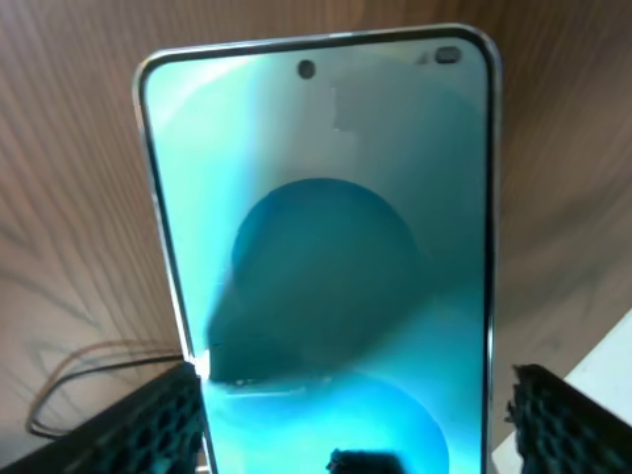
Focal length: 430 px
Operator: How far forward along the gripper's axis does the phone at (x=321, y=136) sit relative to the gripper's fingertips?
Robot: Looks like 0.8 cm.
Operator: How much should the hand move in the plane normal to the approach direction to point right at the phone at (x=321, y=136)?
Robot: It's 0.5 cm left and 5.4 cm up.
